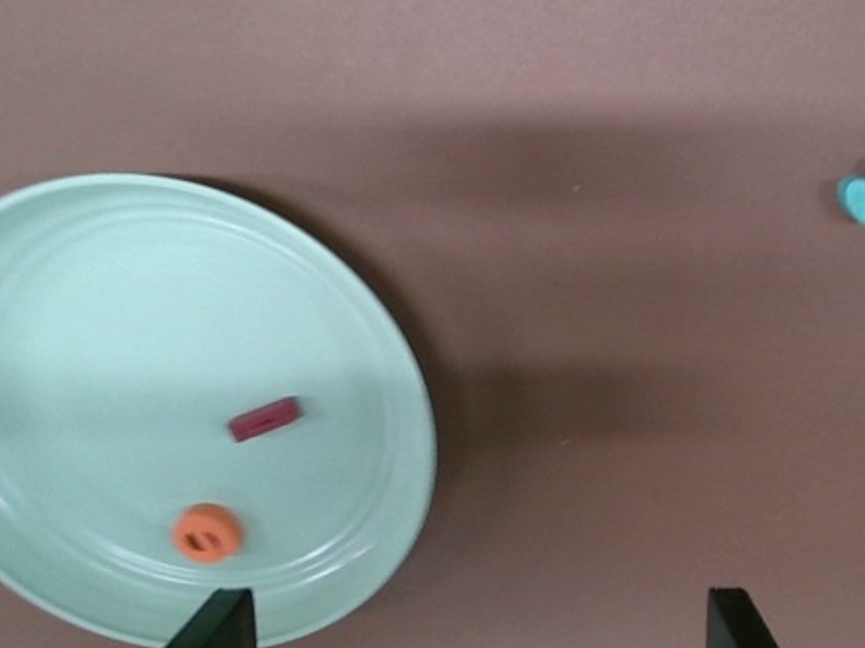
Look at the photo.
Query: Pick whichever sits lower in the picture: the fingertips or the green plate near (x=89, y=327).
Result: In the picture, the fingertips appear lower than the green plate near (x=89, y=327).
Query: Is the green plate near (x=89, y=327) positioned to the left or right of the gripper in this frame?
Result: To center on the green plate, the arm must translate left.
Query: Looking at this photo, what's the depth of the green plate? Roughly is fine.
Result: The depth of the green plate is 29 centimeters.
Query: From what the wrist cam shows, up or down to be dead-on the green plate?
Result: From the wrist cam's viewpoint, getting the tool on the green plate means going up.
